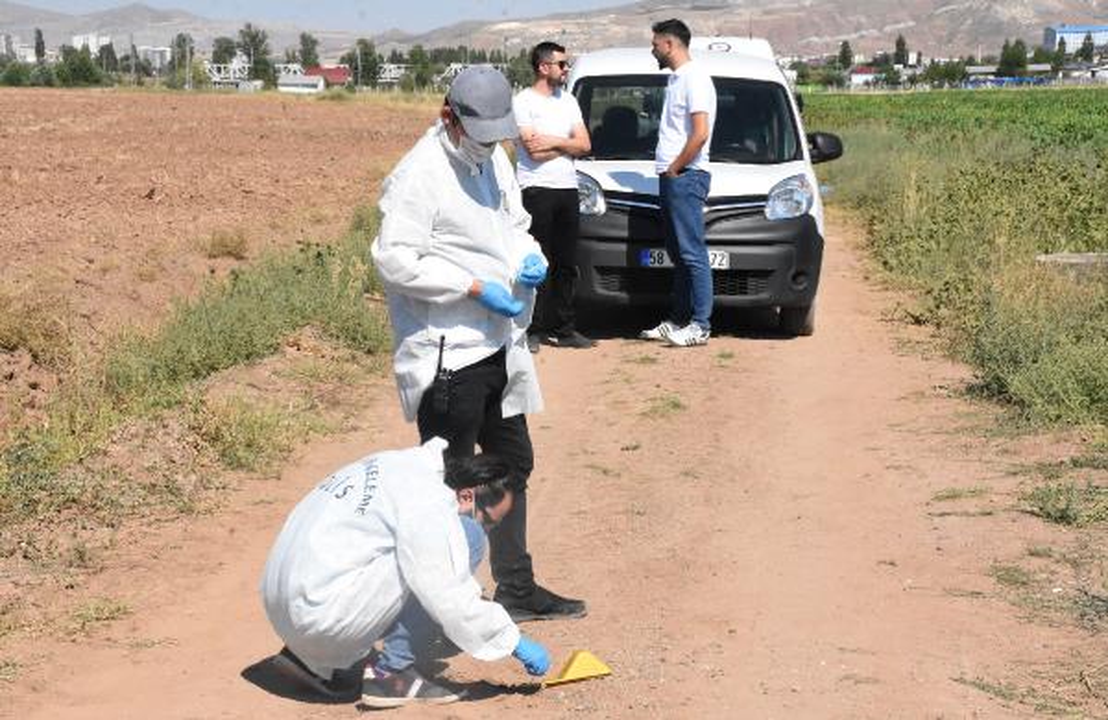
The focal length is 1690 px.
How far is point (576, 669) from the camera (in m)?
5.637
